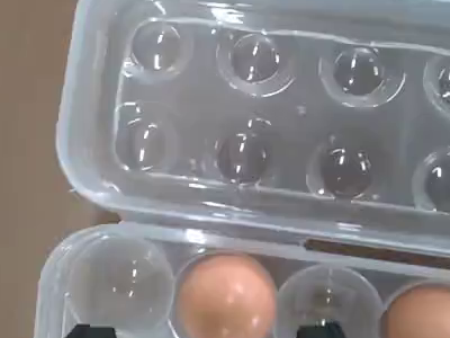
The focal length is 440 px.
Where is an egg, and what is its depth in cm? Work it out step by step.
Location: (227, 293)
Edge pixels: (177, 303), (275, 303)
Size in pixels = 275 - 177 = 98 px
Actual size ~ 4.1 cm
Distance = focal length * actual size / size in pixels = 440 * 4.1 / 98 = 18.4 cm
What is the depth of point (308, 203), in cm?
19.6
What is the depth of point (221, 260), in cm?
18.5
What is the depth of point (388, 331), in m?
0.19
